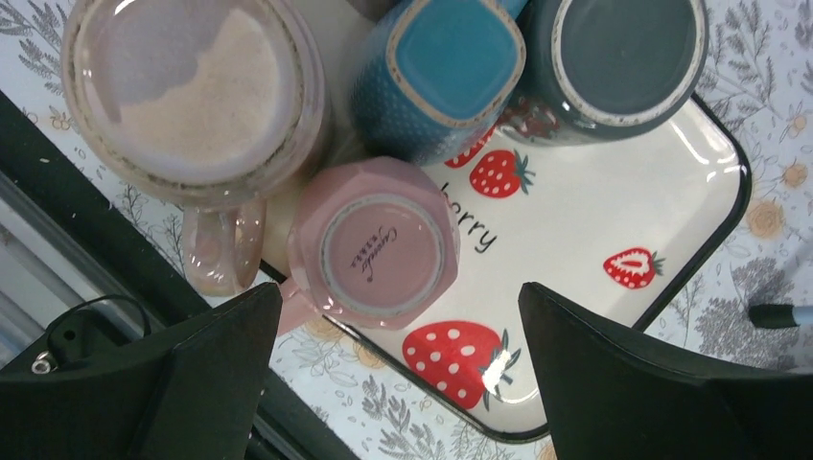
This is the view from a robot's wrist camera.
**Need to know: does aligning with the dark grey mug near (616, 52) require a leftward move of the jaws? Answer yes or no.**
No

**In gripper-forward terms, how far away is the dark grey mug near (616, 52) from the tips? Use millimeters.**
93 mm

